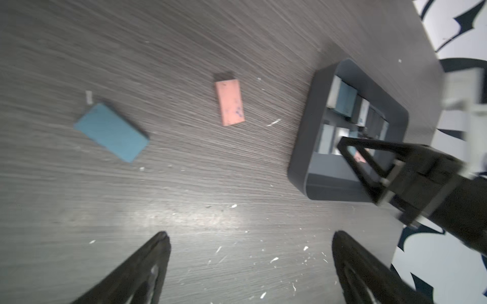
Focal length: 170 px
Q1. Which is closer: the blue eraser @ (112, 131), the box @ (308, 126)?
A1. The blue eraser

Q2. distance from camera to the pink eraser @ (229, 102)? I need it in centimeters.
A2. 18.5 centimeters

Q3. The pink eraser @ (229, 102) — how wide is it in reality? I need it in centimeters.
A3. 2.5 centimeters

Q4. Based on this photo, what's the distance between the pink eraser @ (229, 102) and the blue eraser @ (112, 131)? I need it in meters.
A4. 0.108 meters

